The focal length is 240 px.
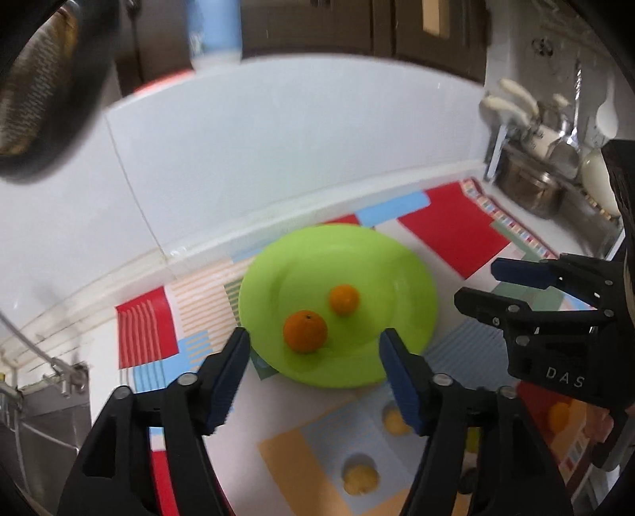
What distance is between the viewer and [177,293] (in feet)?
0.894

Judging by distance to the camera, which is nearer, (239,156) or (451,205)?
(239,156)

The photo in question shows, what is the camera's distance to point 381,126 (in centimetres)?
29.7

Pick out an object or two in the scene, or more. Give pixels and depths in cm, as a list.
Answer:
- plate [401, 254]: 29.3 cm
- paler orange [344, 300]: 24.2 cm
- mat [453, 230]: 35.0 cm
- darker orange [304, 332]: 20.6 cm

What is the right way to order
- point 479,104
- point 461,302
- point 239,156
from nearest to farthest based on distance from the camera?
point 461,302
point 239,156
point 479,104

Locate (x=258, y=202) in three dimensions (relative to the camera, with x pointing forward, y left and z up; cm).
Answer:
(29.6, 7.1, 8.5)

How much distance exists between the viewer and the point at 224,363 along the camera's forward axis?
8.6 cm

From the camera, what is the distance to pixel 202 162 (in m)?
0.225

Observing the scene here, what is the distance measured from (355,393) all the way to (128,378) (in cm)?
24.4

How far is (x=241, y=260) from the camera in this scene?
30.3 cm

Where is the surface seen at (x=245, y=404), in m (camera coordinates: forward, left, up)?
(0.194, 0.064, -0.125)

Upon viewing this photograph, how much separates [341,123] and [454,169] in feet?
0.987

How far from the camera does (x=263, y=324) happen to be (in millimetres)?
237

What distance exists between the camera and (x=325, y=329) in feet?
0.711

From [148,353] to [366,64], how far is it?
438 mm

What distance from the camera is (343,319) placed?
249mm

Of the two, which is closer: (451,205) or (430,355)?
(430,355)

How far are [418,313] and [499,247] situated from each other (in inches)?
9.13
